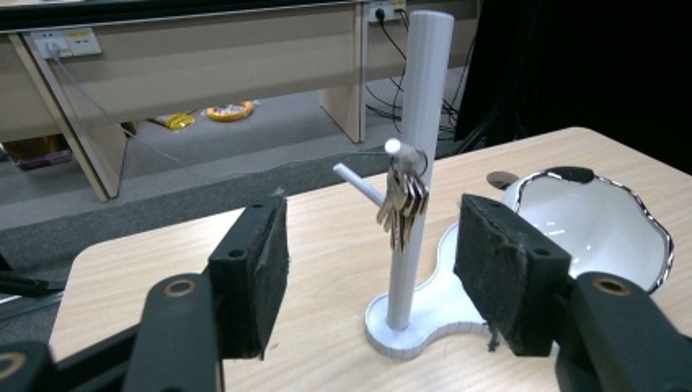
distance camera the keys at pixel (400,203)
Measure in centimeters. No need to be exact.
~20 cm

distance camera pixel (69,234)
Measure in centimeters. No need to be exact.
~128 cm

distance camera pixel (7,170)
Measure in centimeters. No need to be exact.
~161 cm

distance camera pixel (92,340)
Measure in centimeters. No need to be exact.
~31 cm

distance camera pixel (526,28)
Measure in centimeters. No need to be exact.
~123 cm

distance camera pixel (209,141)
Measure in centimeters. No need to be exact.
~184 cm

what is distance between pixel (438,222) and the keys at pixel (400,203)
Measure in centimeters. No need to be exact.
~25 cm

